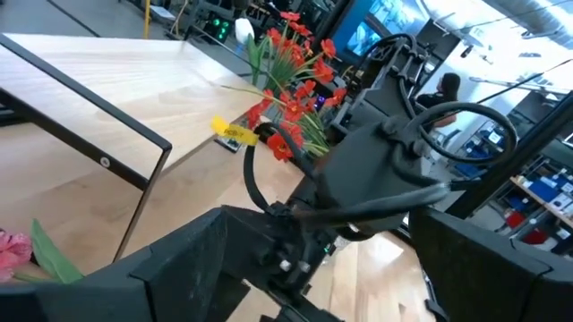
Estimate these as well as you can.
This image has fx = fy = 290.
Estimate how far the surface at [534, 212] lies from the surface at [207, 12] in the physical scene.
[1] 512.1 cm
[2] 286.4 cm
[1] 512.1 cm
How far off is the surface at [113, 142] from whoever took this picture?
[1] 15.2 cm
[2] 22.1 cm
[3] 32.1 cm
[2] 22.1 cm
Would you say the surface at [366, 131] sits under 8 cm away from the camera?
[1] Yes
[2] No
[2] No
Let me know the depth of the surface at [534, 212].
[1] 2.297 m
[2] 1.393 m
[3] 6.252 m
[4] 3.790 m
[4] 3.790 m
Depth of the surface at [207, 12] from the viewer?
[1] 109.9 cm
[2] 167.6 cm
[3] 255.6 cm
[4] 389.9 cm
[4] 389.9 cm
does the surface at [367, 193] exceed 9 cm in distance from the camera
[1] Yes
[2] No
[1] Yes
